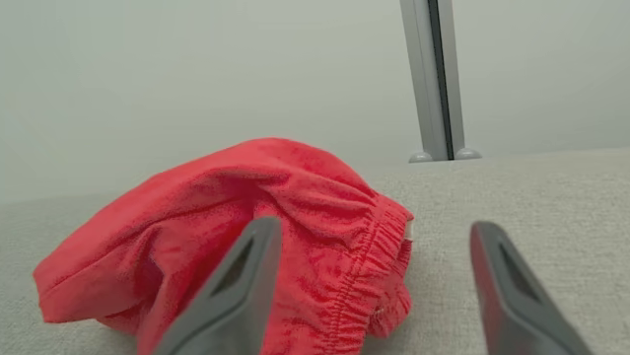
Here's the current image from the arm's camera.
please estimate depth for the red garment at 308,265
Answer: ~18.7 cm
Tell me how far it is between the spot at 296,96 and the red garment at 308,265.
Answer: ~57.3 cm
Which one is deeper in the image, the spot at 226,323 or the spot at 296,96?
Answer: the spot at 296,96
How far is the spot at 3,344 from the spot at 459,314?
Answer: ~28.3 cm
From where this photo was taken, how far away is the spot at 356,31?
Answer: ~66.3 cm
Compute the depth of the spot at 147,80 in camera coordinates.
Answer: ~81.0 cm
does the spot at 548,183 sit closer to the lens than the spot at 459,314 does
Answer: nope
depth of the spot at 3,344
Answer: ~31.8 cm
